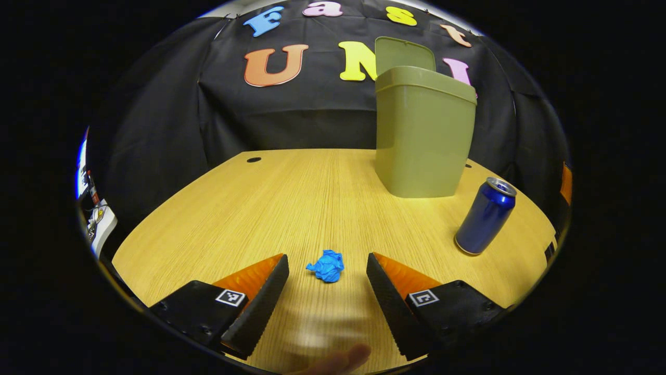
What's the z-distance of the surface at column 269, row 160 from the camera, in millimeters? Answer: Around 507 mm.
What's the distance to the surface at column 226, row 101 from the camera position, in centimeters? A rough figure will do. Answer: I'd say 51 cm.
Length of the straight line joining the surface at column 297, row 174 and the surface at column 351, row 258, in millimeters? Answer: Close to 282 mm.
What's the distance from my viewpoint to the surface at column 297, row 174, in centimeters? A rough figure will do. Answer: Estimated at 40 cm.
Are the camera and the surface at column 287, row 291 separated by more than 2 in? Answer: Yes
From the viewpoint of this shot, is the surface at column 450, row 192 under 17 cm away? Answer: No
